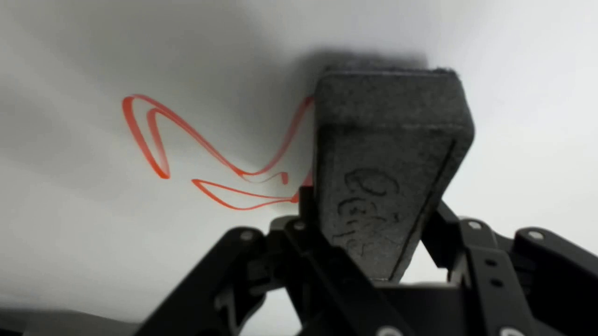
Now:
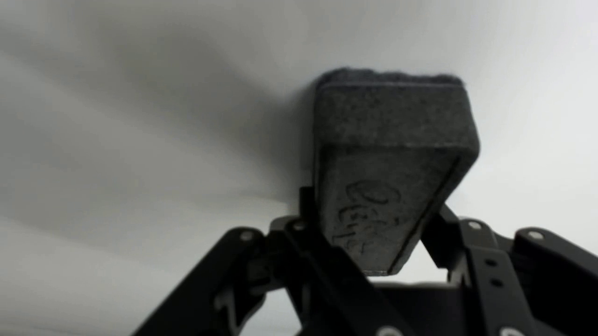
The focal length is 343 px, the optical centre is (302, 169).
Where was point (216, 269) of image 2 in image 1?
on the gripper
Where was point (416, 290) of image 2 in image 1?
on the gripper
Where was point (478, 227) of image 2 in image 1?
on the gripper
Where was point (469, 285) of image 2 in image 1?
on the gripper
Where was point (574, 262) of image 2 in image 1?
on the gripper
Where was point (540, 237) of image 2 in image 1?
on the gripper
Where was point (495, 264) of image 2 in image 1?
on the gripper
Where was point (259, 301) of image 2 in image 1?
on the gripper
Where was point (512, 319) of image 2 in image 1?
on the gripper
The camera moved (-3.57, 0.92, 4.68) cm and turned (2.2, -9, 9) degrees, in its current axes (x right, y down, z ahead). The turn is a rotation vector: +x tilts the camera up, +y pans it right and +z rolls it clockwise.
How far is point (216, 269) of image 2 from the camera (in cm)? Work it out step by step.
Same point in image 1: it moves with the camera, so can't triangulate
Depth by eye ≈ 9.9 cm
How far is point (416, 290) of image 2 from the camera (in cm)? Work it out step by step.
Same point in image 1: it moves with the camera, so can't triangulate
Depth by eye ≈ 9.4 cm
